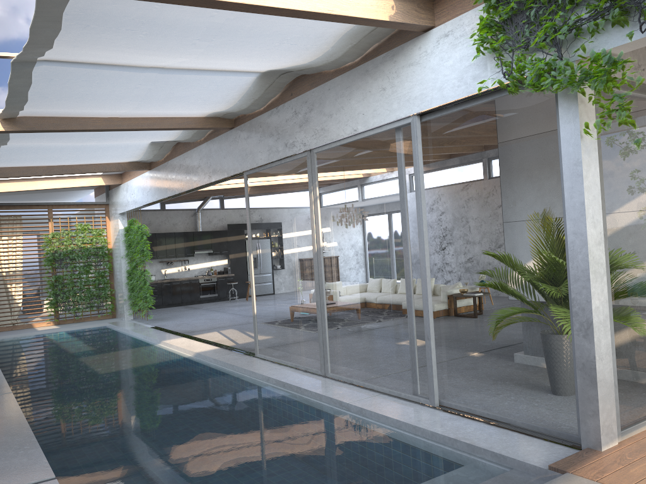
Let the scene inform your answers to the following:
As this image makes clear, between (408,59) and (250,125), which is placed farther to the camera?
(250,125)

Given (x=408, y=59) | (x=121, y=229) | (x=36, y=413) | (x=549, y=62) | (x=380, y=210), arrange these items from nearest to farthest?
(x=549, y=62)
(x=408, y=59)
(x=380, y=210)
(x=36, y=413)
(x=121, y=229)

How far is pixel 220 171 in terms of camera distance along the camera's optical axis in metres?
8.91

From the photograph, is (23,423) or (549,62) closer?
(549,62)

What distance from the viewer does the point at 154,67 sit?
5.86 meters

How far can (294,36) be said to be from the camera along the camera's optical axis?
202 inches

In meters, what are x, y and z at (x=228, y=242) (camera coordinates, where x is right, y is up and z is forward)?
(-3.13, -0.03, 18.46)

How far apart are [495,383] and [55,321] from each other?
41.6ft

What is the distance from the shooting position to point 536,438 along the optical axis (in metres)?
4.26

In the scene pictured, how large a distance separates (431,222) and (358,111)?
151 cm

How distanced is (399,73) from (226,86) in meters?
2.36

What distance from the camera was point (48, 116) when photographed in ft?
23.1

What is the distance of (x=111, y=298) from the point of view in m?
14.9

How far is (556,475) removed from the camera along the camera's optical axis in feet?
11.9

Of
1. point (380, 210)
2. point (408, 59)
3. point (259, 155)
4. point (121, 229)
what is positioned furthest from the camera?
point (121, 229)

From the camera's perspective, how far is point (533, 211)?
432cm

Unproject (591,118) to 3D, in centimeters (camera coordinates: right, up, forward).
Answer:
(190, 87, 396)

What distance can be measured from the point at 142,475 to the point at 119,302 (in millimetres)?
11263

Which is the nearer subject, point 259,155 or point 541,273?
point 541,273

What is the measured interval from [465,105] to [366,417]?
2.96 meters

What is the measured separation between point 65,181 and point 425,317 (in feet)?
35.8

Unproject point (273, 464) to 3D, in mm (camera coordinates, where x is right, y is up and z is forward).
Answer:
(-375, -1687, 4231)

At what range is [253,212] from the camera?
807cm
